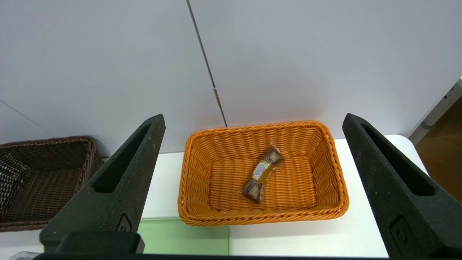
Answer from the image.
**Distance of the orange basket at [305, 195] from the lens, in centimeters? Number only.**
47.1

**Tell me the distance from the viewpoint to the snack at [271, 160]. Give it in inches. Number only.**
18.8

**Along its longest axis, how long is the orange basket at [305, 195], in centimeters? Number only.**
29.6

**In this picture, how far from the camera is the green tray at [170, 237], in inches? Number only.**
18.7

